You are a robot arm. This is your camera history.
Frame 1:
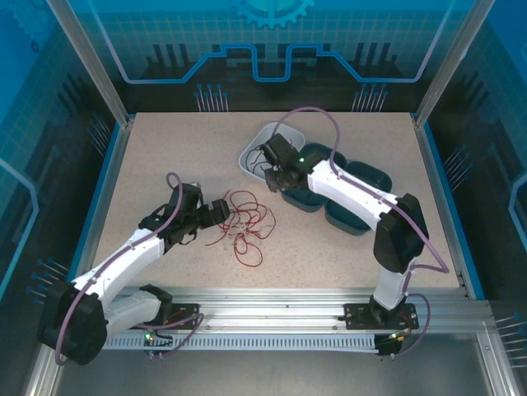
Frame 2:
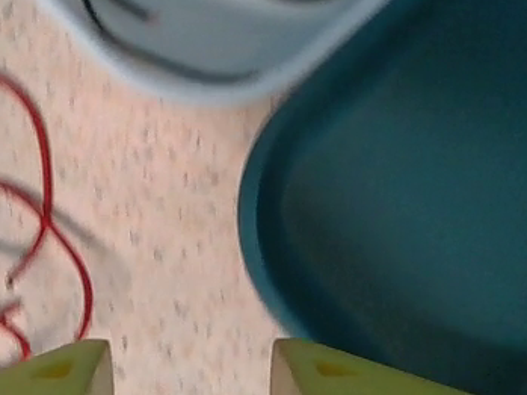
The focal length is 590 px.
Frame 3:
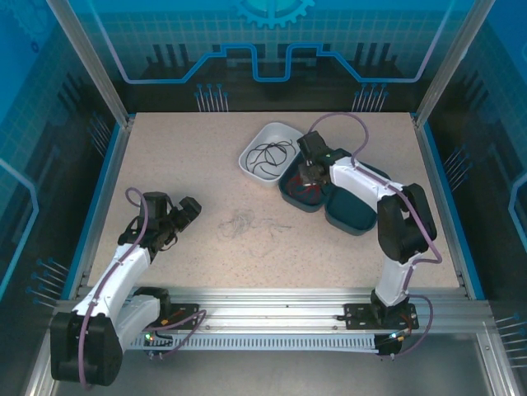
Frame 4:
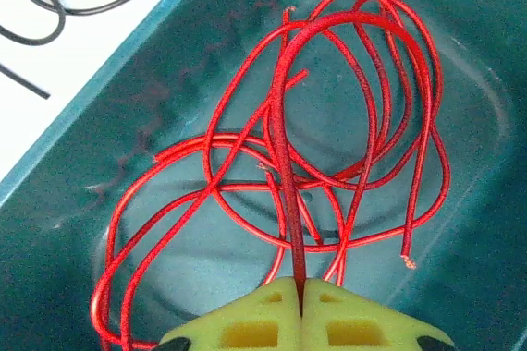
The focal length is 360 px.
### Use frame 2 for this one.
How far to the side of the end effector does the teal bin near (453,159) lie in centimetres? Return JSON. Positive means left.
{"left_cm": -11}

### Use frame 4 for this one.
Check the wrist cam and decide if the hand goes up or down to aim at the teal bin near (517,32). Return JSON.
{"estimate": "up"}

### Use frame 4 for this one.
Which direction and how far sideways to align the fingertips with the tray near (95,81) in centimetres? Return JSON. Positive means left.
{"left_cm": 7}

